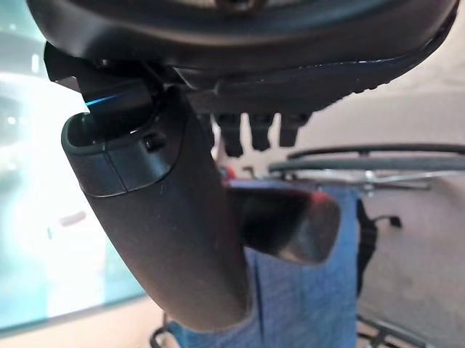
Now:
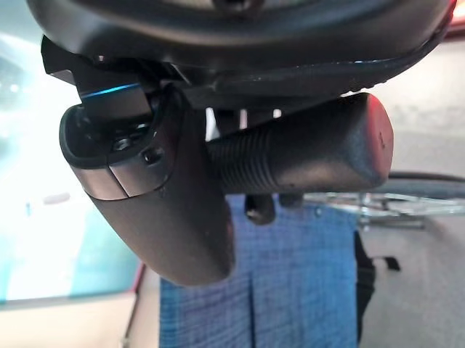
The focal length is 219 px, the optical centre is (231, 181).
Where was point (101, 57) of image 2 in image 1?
on the gripper
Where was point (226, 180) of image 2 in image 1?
moved
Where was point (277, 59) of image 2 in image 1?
on the gripper
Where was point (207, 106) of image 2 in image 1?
on the gripper
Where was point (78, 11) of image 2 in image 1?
on the gripper
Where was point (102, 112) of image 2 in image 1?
on the gripper
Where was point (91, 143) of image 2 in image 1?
on the gripper
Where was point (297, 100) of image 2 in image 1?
on the gripper
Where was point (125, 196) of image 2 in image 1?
on the gripper
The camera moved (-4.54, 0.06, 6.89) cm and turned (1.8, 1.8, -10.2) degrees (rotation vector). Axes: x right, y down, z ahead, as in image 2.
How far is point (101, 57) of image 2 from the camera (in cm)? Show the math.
In image 1: it moves with the camera, so can't triangulate
Estimated depth ≈ 5.1 cm
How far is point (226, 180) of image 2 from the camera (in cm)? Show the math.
In image 1: it moved, so can't triangulate
Estimated depth ≈ 7.7 cm
